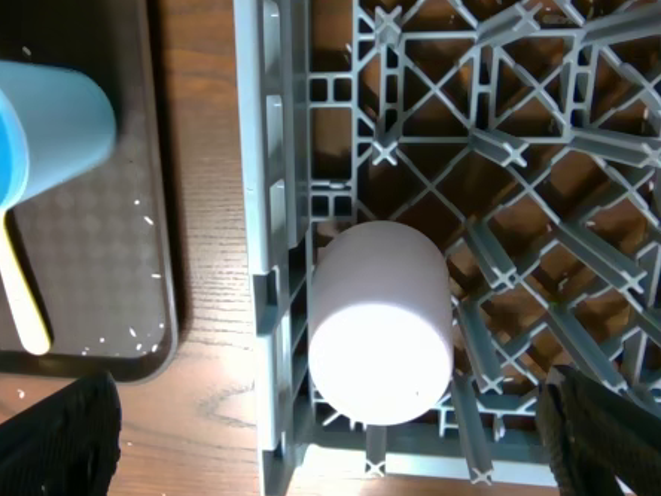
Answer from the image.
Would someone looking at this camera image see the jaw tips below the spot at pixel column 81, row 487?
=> No.
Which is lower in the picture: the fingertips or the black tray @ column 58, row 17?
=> The fingertips are lower in the picture.
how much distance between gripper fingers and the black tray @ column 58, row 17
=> That's about 303 millimeters.
